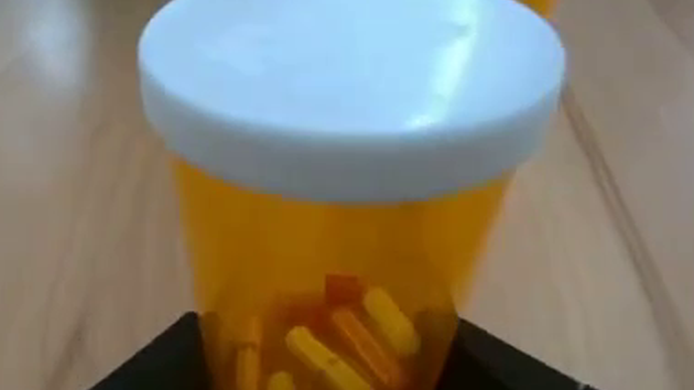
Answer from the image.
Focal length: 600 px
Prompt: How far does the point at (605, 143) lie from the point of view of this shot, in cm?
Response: 17.2 centimetres.

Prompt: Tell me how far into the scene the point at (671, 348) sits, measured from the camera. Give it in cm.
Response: 11.9 centimetres.

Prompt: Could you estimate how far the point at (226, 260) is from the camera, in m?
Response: 0.064 metres.

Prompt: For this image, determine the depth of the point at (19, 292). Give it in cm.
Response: 11.3 centimetres.

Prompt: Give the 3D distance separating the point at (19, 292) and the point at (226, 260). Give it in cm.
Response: 7.4 centimetres.

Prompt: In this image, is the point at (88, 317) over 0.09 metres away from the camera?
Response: Yes.

